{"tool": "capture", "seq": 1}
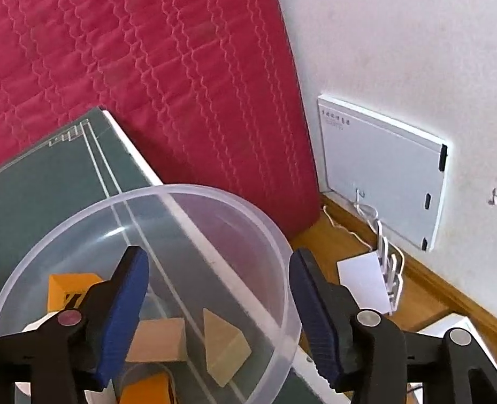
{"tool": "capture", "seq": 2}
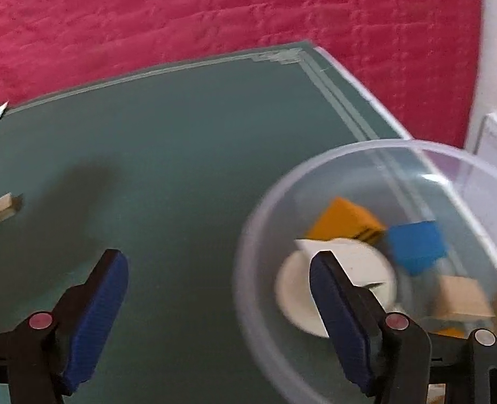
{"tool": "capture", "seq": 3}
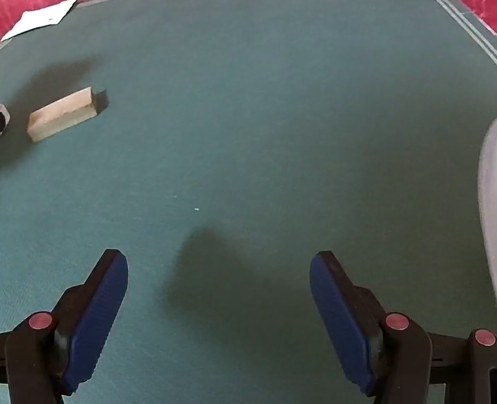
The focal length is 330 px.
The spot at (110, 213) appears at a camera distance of 7 inches.
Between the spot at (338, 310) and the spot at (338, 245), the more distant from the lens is the spot at (338, 245).
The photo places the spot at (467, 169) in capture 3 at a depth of 7 inches.
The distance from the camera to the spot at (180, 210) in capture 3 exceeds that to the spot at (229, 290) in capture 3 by 1 inch.
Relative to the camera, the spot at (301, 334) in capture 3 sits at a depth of 5 inches.
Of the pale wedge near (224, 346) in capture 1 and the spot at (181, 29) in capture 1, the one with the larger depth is the spot at (181, 29) in capture 1.
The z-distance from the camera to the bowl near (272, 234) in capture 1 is 8 inches.
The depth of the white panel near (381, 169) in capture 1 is 31 inches.
